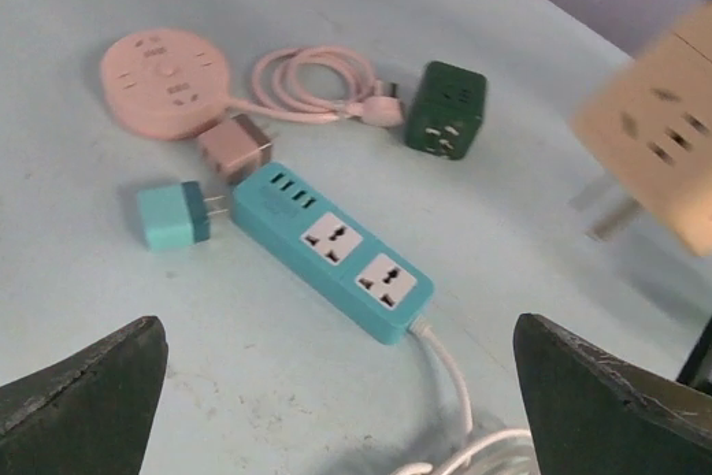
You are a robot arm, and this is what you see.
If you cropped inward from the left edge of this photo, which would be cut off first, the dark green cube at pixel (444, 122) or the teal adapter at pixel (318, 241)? the teal adapter
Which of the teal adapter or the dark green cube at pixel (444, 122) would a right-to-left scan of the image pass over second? the teal adapter
